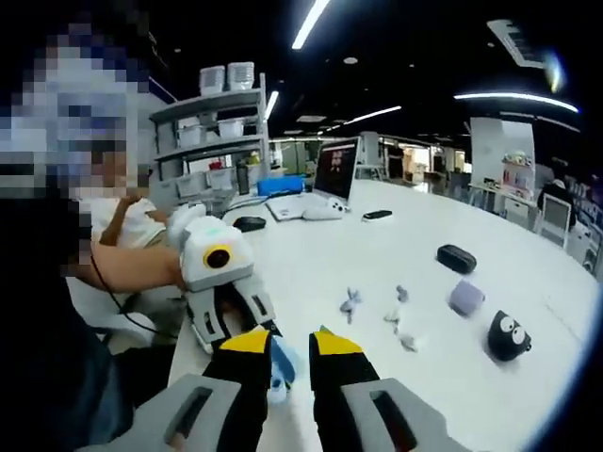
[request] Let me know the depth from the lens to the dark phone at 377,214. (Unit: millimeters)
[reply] 571
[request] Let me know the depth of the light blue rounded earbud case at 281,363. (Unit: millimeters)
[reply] 134
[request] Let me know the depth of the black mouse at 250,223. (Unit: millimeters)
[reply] 543
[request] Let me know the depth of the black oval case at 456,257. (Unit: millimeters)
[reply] 276
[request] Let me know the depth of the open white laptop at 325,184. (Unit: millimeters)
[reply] 803
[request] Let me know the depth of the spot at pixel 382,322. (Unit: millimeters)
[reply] 209
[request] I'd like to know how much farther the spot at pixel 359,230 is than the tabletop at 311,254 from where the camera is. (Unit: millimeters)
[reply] 101
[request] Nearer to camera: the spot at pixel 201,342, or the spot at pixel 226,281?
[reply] spot at pixel 201,342
